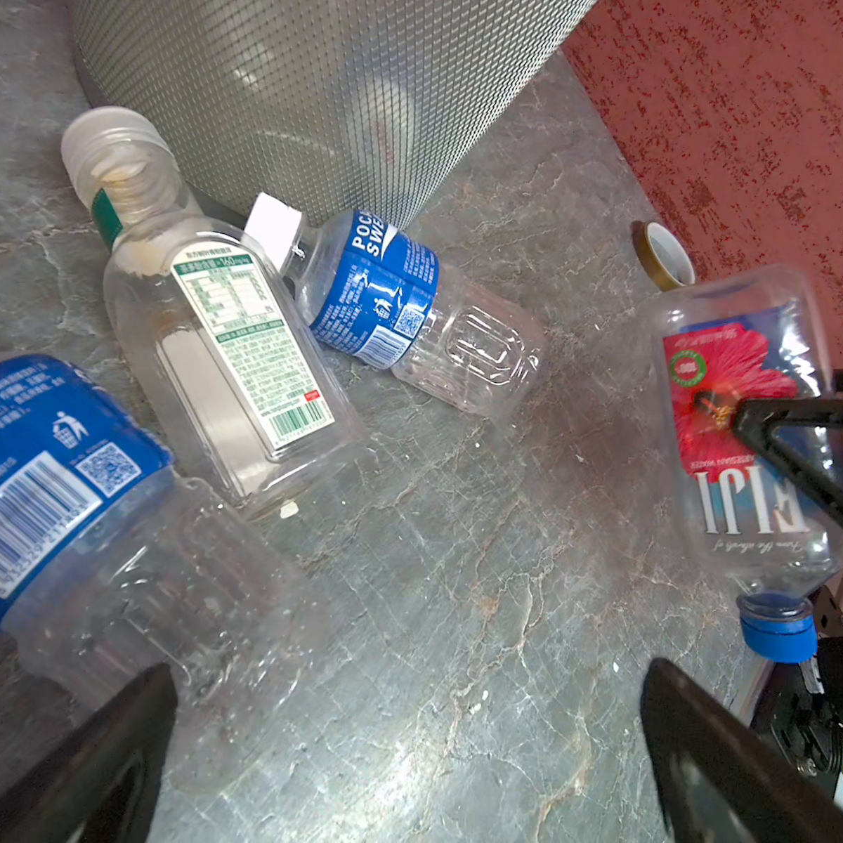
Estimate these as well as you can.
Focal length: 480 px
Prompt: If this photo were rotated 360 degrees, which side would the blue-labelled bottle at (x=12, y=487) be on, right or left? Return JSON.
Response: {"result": "left"}

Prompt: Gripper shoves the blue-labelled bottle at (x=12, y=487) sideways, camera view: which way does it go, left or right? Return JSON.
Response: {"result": "left"}

